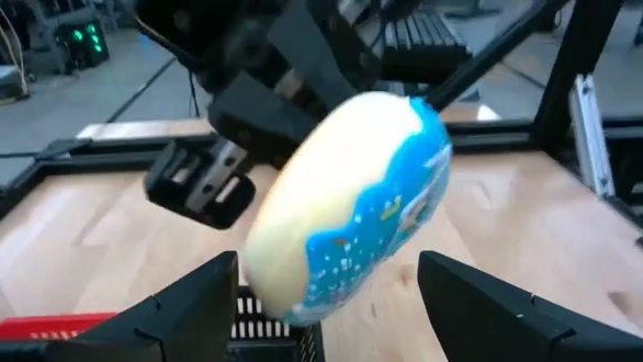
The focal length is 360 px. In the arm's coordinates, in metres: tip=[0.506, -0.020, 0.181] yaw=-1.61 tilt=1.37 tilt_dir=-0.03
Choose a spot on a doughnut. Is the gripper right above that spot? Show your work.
Doughnut: pixel (352, 208)
Where the gripper would land: (327, 262)
Gap right in the image ~ 0.004 m
Gap up in the image ~ -0.018 m (measured parallel to the ground, though from here the point appears above the landing spot)
Image right, in the arm's axes = (cos(yaw), sin(yaw)) = (cos(-1.61), sin(-1.61)) = (-0.039, -0.999)
Image up, in the arm's axes = (-sin(yaw), cos(yaw)) = (0.999, -0.039)
Move = gap right * image right + gap up * image up = 0.004 * (-0.039, -0.999) + (-0.018) * (0.999, -0.039) = (-0.018, -0.003) m
Goal = tip + move = (0.506, -0.020) + (-0.018, -0.003) = (0.488, -0.023) m
Length of the move = sqrt((-0.018)**2 + (-0.003)**2) = 0.018 m
Lined up (within 0.02 m)? 0.018 < 0.02, so yes
